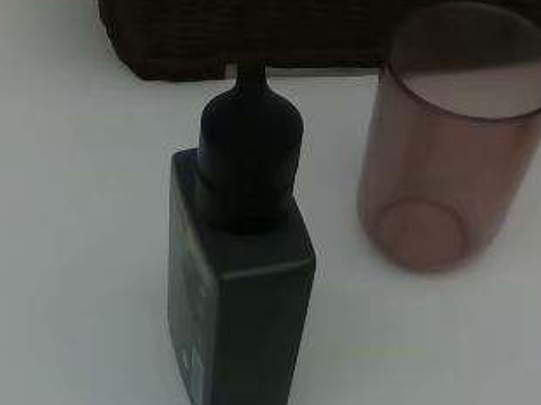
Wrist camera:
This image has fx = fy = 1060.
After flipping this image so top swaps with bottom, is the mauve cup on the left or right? Right
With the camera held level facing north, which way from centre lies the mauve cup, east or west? East
